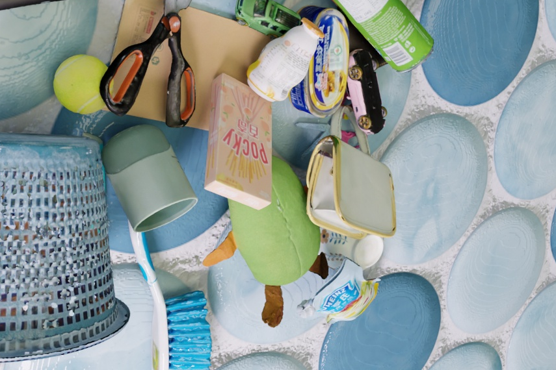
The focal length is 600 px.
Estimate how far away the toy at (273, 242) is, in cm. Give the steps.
Edges: (203, 264), (295, 172)
Real size ~ 17.9 cm
Size in pixels = sqrt((295 - 203)**2 + (264 - 172)**2) = 130 px
Depth = focal length * real size / size in pixels = 600 * 17.9 / 130 = 82.6 cm
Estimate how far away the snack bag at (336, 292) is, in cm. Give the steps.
Edges: (356, 264), (304, 317)
Real size ~ 11.2 cm
Size in pixels = sqrt((356 - 304)**2 + (317 - 264)**2) = 74 px
Depth = focal length * real size / size in pixels = 600 * 11.2 / 74 = 90.8 cm
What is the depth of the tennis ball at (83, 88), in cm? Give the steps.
Edges: (79, 54), (79, 114)
Real size ~ 6.6 cm
Size in pixels = 114 - 54 = 60 px
Depth = focal length * real size / size in pixels = 600 * 6.6 / 60 = 66.0 cm
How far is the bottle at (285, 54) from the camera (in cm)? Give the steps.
Edges: (316, 25), (256, 94)
Real size ~ 11.4 cm
Size in pixels = sqrt((316 - 256)**2 + (94 - 25)**2) = 91 px
Depth = focal length * real size / size in pixels = 600 * 11.4 / 91 = 75.2 cm
